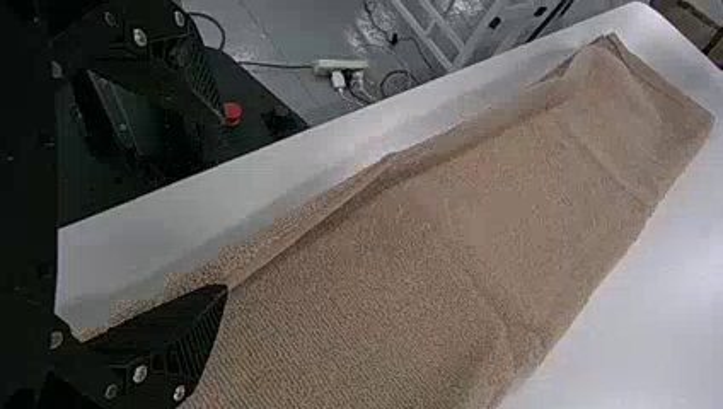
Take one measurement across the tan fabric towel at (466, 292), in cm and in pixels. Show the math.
Real size ≈ 15.7 cm
Edge pixels: (387, 159), (517, 379)
Apparent size = √((517 - 387)² + (379 - 159)²) = 256 px
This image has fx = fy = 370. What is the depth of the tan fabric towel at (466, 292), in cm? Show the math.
Depth = focal length · real size / apparent size = 370 · 15.7 / 256 = 22.7 cm
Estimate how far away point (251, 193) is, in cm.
22.4
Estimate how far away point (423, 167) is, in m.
0.27
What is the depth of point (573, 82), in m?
0.37
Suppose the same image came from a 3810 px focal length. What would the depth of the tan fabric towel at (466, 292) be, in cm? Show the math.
Depth = focal length · real size / apparent size = 3810 · 15.7 / 256 = 233.7 cm
